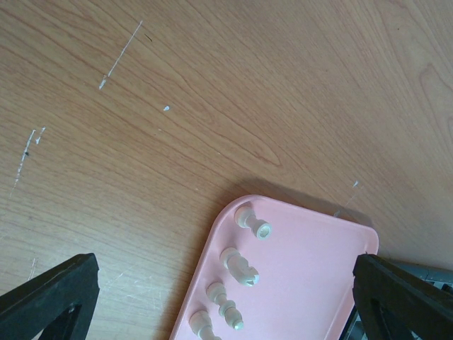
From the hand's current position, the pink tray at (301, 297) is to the right.
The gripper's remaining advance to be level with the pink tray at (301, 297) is 0.137 meters.
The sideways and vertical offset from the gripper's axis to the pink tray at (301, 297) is 0.080 meters right and 0.173 meters down.
